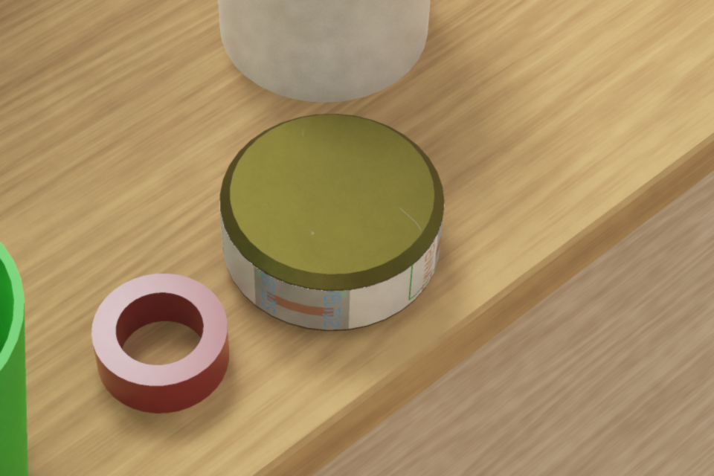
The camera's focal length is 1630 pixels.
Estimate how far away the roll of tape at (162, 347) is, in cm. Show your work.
Physical span: about 5.3 cm
Endpoints: (150, 274), (173, 411)
Span in pixels = sqrt((173 - 150)^2 + (411 - 274)^2) = 139 px
Distance = focal length * physical span / span in pixels = 1630 * 5.3 / 139 = 62.2 cm
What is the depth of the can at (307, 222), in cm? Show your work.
Physical span: about 8.2 cm
Endpoints: (221, 222), (442, 222)
Span in pixels = 442 - 221 = 221 px
Distance = focal length * physical span / span in pixels = 1630 * 8.2 / 221 = 60.5 cm
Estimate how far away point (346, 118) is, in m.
0.64
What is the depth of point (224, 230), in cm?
61.0
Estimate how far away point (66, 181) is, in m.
0.66
